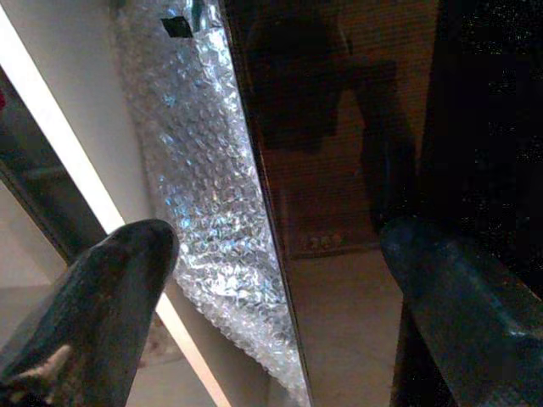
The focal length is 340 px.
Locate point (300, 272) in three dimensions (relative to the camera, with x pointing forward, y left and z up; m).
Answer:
(0.121, -0.010, -0.026)

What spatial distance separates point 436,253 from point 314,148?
0.040 metres

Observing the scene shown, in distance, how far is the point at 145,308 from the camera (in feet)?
0.256

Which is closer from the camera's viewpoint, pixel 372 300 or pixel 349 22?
pixel 349 22

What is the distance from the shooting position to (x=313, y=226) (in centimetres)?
10.9

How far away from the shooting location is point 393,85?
0.083 meters

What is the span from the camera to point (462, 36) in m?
0.076

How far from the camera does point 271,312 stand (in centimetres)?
23.4

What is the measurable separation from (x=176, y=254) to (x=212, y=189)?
0.128m

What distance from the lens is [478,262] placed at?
0.068 m

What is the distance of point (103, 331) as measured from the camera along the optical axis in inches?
2.36

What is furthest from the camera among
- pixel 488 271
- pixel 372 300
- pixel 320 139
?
pixel 372 300

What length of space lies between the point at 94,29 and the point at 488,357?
0.264 metres

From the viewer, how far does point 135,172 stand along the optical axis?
0.842ft

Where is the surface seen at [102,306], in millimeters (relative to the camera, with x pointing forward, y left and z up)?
(61, 30, -19)

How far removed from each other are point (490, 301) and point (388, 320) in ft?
0.232

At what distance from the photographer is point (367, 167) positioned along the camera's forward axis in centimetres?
9.6

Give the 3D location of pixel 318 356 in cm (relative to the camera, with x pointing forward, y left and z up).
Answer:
(14.9, -2.0, -6.8)

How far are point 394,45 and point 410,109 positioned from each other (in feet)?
0.055

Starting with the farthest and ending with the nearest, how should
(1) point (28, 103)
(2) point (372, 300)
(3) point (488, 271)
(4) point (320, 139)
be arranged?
1. (1) point (28, 103)
2. (2) point (372, 300)
3. (4) point (320, 139)
4. (3) point (488, 271)

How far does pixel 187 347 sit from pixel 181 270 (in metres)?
0.137

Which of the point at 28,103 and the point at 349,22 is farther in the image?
the point at 28,103
